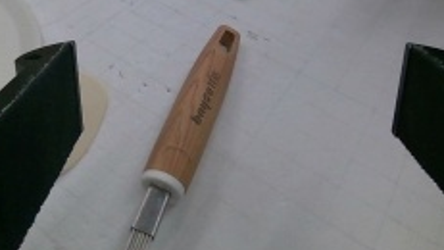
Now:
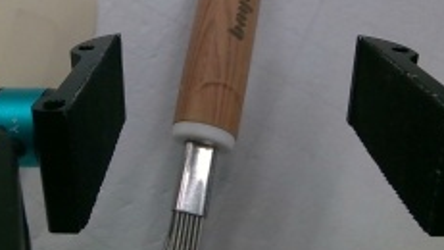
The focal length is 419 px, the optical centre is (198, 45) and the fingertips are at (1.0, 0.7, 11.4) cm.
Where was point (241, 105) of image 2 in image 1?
[194, 169]
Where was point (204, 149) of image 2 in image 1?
[161, 192]
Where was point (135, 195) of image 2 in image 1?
[109, 231]
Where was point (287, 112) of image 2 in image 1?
[233, 186]
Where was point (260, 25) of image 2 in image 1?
[219, 124]
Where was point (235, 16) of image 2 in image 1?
[197, 109]
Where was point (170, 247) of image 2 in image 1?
out of view
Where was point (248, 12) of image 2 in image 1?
[207, 109]
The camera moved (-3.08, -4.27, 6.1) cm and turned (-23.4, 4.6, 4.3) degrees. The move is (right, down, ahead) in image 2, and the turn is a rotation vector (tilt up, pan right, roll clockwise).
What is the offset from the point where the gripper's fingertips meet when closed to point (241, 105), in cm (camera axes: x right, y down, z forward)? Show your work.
In image 1: (194, 169)
Lens distortion: small
Corrected for the turn = (194, 169) rotated by (23.4, -4.6, -4.3) degrees = (163, -4)
Disparity in y = -4 - 105 = -109 px
Pixels from centre = -4 - 45 = -49 px
Depth = (focal length · move down - pixels from centre · move ahead) / disparity = (419 · (-4.27) - (-49) · 6.1) / (-109) = (-1789.13 - (-298.9)) / (-109) = -1490.23 / (-109) = 13.7 cm
Right of the camera = (x - centre x) · depth / focal length = (241 - 198) · 13.7 / 419 = 1.4 cm
Down from the camera = (y - centre y) · depth / focal length = (105 - 45) · 13.7 / 419 = 2.0 cm
Offset = (right, down, depth) - fingertips = (1.4, 2.0, 13.7) - (1.0, 0.7, 11.4) = (0.4, 1.3, 2.3) cm
Would the fingertips close on that exact spot? no
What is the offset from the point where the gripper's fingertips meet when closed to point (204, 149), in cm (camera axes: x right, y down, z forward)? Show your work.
In image 1: (161, 192)
Lens distortion: small
Corrected for the turn = (161, 192) rotated by (23.4, -4.6, -4.3) degrees = (134, 19)
Disparity in y = 19 - 149 = -130 px
Pixels from centre = 19 - 45 = -26 px
Depth = (focal length · move down - pixels from centre · move ahead) / disparity = (419 · (-4.27) - (-26) · 6.1) / (-130) = (-1789.13 - (-158.6)) / (-130) = -1630.53 / (-130) = 12.5 cm
Right of the camera = (x - centre x) · depth / focal length = (204 - 198) · 12.5 / 419 = 0.2 cm
Down from the camera = (y - centre y) · depth / focal length = (149 - 45) · 12.5 / 419 = 3.1 cm
Offset = (right, down, depth) - fingertips = (0.2, 3.1, 12.5) - (1.0, 0.7, 11.4) = (-0.8, 2.4, 1.1) cm
Would the fingertips close on that exact spot? no
